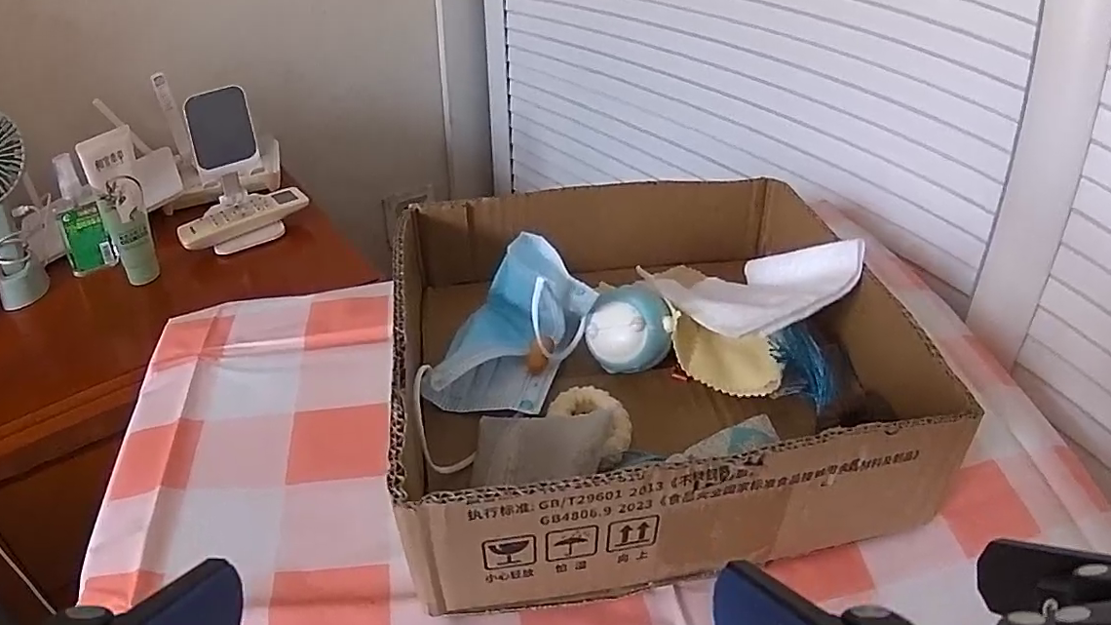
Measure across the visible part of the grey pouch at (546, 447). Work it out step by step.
Actual size ≈ 5.7 cm
Opposite edges: (477, 452), (603, 444)
Apparent size = √((603 − 477)² + (452 − 444)²) = 126 px
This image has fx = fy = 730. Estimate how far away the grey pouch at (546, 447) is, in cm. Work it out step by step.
Distance from the camera = focal length × actual size ÷ apparent size = 730 × 5.7 ÷ 126 = 33.0 cm
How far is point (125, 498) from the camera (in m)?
0.361
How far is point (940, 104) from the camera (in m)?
0.427
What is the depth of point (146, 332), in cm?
58.1
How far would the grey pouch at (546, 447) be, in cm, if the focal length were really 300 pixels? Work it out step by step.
Distance from the camera = focal length × actual size ÷ apparent size = 300 × 5.7 ÷ 126 = 13.6 cm
